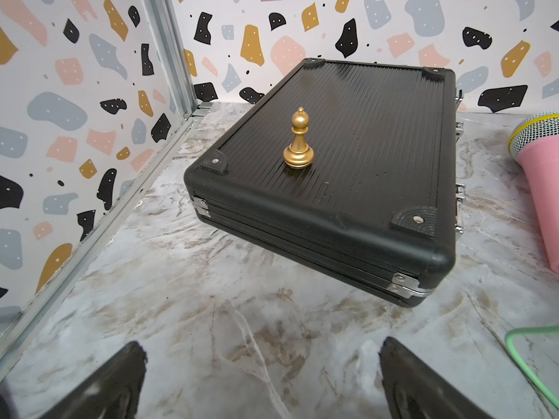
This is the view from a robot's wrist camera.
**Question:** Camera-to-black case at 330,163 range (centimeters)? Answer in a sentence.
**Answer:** The estimated depth of the black case at 330,163 from the camera is 20.0 centimeters.

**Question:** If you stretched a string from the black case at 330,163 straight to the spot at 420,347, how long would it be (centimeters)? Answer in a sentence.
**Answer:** A straight line from the black case at 330,163 to the spot at 420,347 would be 13.9 centimeters long.

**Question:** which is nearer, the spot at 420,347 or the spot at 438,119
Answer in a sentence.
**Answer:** In the depth comparison of the spot at 420,347 and the spot at 438,119, the closer one is the spot at 420,347.

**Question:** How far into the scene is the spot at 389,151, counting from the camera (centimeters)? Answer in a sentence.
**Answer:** In camera coordinates, the spot at 389,151 has a depth of 20.7 centimeters.

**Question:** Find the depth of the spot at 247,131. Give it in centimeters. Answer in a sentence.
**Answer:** The range from the camera to the spot at 247,131 is 23.6 centimeters.

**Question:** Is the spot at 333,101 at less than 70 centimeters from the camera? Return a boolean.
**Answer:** true

